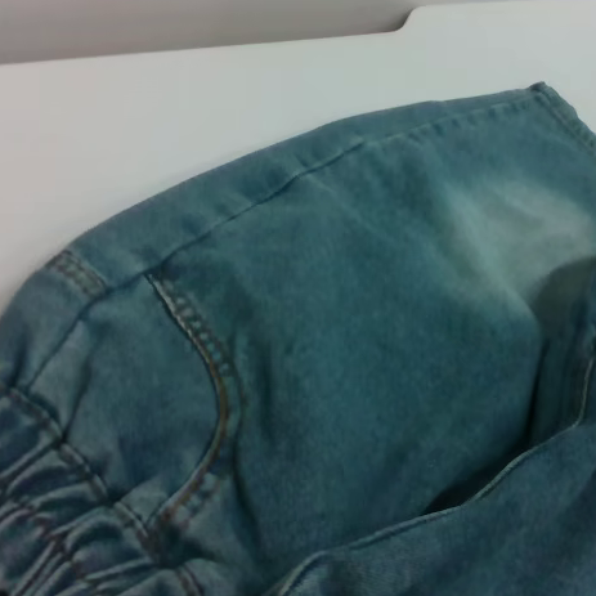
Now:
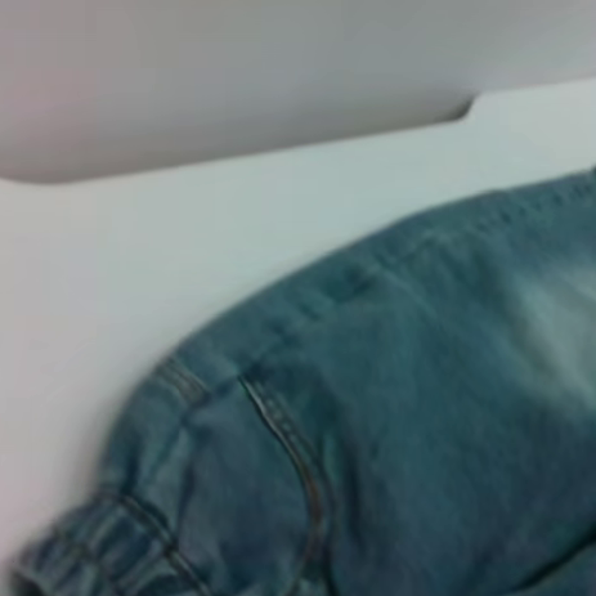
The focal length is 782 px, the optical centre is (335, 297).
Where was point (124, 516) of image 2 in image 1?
[8, 408]
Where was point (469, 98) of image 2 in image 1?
[406, 10]
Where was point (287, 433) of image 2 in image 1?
[197, 330]
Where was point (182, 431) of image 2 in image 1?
[79, 325]
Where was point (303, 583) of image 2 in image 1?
[208, 477]
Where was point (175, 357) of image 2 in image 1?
[73, 248]
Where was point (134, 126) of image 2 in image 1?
[35, 13]
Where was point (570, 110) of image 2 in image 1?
[508, 27]
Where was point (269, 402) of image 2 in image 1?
[179, 300]
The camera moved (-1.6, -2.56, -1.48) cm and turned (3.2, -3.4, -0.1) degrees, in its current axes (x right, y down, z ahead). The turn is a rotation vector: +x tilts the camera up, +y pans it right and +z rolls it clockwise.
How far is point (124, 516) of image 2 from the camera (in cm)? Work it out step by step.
In image 1: (8, 408)
Lens distortion: small
With the camera's turn undone = (8, 408) rotated by (-3.2, 3.4, 0.1) degrees = (58, 449)
Shift in y = 449 - 516 = -67 px
Pixels from centre = 449 - 297 = 152 px
Depth = (focal length · move down - pixels from centre · move ahead) / shift = (782 · (-2.56) - 152 · (-1.48)) / (-67) = (-2001.92 - (-224.96)) / (-67) = -1776.96 / (-67) = 26.5 cm
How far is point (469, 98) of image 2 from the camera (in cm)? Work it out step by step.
In image 1: (406, 10)
Lens distortion: small
With the camera's turn undone = (406, 10) rotated by (-3.2, 3.4, 0.1) degrees = (452, 57)
Shift in y = 57 - 98 = -41 px
Pixels from centre = 57 - 297 = -240 px
Depth = (focal length · move down - pixels from centre · move ahead) / shift = (782 · (-2.56) - (-240) · (-1.48)) / (-41) = (-2001.92 - 355.2) / (-41) = -2357.12 / (-41) = 57.5 cm
